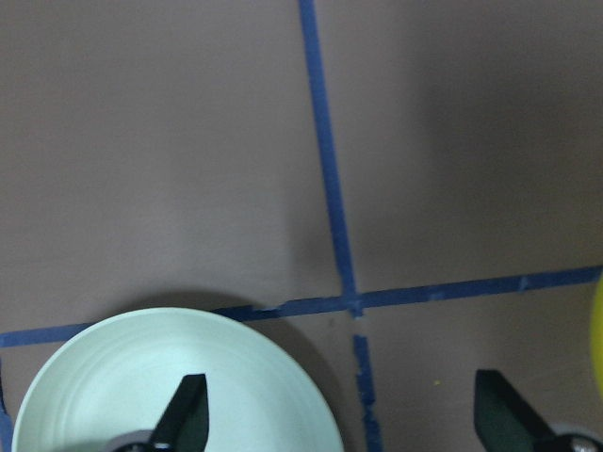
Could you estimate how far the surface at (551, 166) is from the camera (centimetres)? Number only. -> 27
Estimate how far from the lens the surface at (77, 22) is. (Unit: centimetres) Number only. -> 28
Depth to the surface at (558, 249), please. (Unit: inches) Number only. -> 11
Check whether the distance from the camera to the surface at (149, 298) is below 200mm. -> no
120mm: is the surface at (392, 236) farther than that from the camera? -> yes
